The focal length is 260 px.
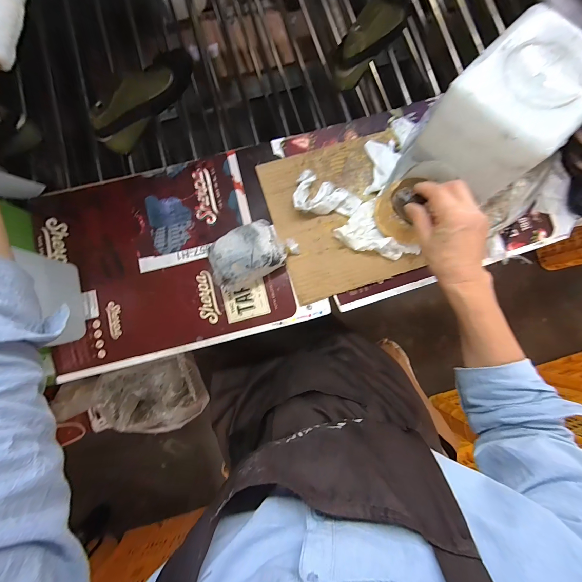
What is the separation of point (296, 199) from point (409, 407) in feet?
1.22

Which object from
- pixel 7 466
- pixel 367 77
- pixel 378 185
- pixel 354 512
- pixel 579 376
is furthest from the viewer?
pixel 579 376

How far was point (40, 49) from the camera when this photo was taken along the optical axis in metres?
0.56

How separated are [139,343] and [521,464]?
50.7cm

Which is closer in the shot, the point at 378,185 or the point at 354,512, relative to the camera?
the point at 354,512

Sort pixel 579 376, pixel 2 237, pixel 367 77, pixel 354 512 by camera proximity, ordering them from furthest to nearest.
pixel 579 376
pixel 367 77
pixel 2 237
pixel 354 512

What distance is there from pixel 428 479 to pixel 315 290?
0.919ft

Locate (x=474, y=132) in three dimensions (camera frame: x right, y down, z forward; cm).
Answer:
(21.6, -18.8, 31.1)

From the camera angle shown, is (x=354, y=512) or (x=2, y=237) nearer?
(x=354, y=512)

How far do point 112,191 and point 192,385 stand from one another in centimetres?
74.4

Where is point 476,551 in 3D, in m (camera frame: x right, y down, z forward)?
(0.106, 0.149, 0.151)

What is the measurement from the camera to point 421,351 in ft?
4.01

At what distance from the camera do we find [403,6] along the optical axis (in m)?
0.54

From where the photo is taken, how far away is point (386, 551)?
0.520 feet

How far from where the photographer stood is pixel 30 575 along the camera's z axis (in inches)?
5.37

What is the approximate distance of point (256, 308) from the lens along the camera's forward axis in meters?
0.44

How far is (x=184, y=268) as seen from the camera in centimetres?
46.0

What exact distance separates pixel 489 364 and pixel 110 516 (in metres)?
1.55

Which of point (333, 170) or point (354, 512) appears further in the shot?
point (333, 170)

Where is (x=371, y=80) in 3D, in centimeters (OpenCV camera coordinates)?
(23.5, -61.3, 76.6)

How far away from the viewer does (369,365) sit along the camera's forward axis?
477mm

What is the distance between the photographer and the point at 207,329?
44.5 centimetres

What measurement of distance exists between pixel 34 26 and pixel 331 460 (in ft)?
3.14
